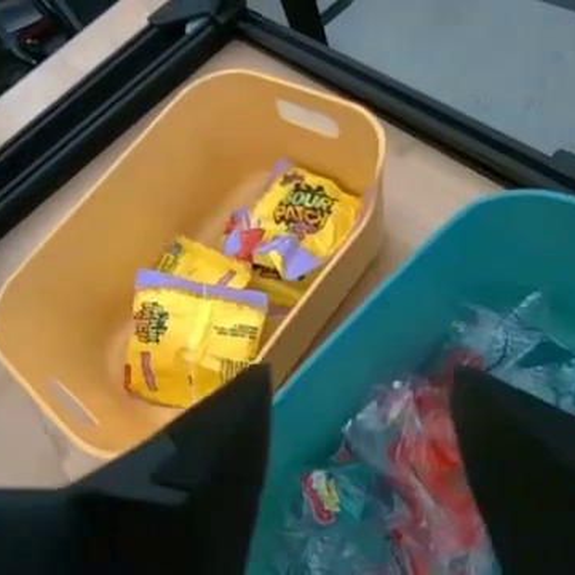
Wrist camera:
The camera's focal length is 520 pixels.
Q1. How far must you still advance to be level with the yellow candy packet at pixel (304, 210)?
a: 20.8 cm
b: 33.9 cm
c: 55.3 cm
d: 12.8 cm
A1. a

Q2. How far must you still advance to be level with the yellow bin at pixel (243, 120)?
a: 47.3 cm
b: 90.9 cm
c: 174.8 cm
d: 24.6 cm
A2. d

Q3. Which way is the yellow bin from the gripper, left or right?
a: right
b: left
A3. b

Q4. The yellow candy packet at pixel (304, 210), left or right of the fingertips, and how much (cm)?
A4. left by 1.7 cm

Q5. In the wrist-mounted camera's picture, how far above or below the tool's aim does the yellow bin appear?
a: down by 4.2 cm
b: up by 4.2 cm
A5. b

